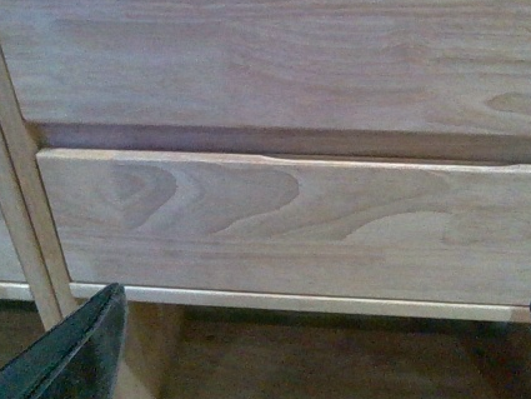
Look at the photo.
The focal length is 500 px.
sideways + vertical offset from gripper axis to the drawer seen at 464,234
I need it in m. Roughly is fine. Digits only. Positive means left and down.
(-0.14, 0.17)
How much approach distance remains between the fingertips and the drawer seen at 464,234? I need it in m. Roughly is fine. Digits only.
0.26
